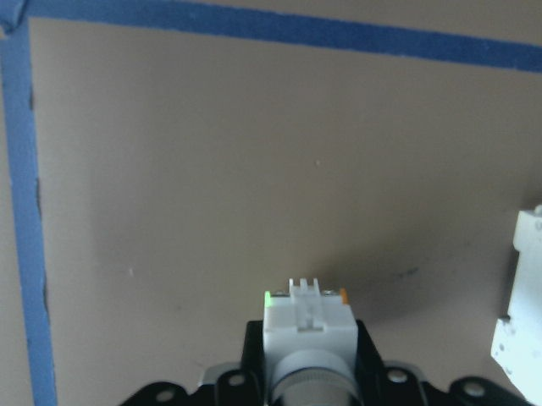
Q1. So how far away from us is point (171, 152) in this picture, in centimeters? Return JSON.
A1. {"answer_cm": 14.3}

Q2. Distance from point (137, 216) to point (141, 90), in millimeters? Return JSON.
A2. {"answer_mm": 47}

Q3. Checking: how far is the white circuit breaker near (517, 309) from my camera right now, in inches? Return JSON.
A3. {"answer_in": 6.5}

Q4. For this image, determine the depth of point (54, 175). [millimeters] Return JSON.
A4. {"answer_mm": 142}

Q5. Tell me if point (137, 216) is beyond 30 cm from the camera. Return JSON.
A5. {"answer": false}

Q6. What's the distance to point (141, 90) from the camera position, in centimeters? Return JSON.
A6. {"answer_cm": 13.6}

